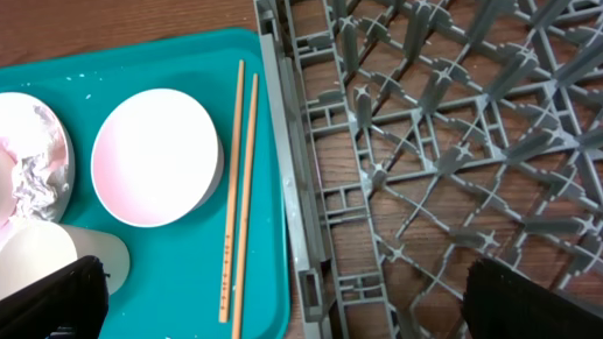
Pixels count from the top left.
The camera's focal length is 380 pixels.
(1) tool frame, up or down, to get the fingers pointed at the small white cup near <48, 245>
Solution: down
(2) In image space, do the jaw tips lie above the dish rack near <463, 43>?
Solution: no
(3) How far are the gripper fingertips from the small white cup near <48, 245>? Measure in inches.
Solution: 10.6
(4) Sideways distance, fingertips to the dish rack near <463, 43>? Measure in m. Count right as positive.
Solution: 0.155
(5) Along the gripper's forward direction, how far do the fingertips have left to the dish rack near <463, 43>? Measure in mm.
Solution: 265
